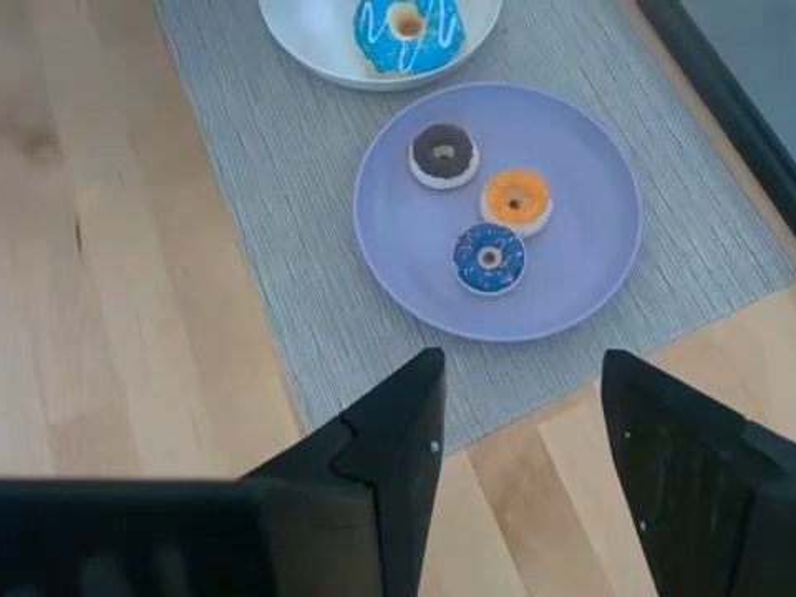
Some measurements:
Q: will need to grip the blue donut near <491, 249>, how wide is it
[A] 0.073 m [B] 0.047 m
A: B
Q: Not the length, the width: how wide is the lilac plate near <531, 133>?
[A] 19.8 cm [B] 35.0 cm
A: A
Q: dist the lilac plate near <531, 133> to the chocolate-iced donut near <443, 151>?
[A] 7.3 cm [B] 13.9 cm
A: A
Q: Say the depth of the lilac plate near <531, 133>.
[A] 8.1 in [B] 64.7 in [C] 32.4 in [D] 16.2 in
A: D
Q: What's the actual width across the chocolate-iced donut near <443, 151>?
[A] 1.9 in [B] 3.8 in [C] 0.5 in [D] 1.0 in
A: A
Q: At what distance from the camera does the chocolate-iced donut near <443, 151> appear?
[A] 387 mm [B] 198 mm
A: A
